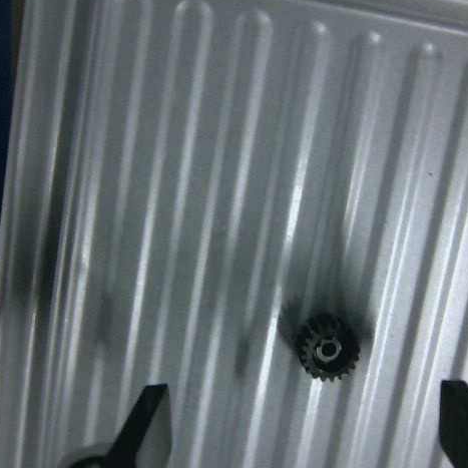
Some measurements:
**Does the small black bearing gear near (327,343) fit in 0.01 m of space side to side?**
no

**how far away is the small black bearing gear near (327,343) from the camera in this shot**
17 cm

